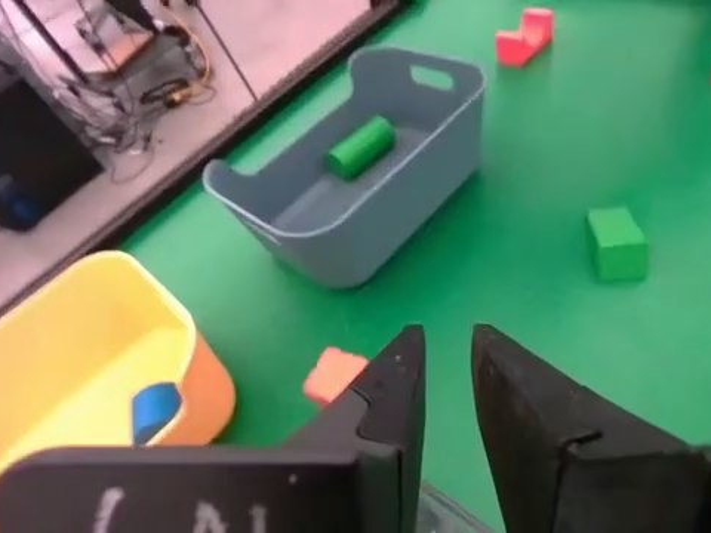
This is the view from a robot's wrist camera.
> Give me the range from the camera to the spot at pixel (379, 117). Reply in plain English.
The camera is 45.6cm from the spot at pixel (379, 117).
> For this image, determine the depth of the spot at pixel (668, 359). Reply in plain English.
The depth is 26.7cm.
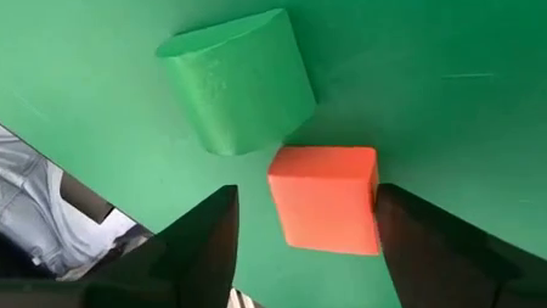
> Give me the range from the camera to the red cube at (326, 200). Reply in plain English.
The camera is 10.9cm from the red cube at (326, 200).
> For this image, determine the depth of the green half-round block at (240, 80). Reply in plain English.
The depth is 8.4cm.
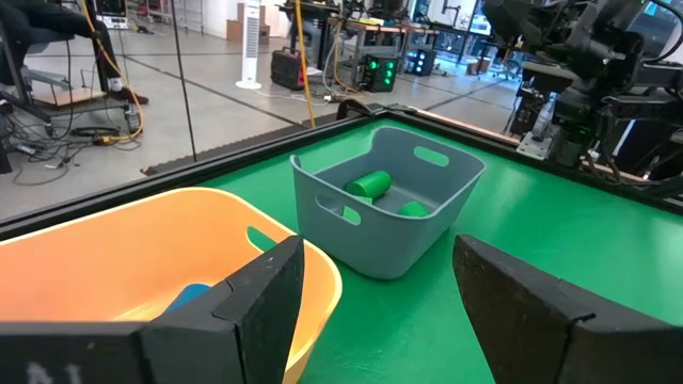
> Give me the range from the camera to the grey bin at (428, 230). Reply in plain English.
The camera is 29.8cm from the grey bin at (428, 230).
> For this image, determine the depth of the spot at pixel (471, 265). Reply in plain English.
The depth is 9.3cm.
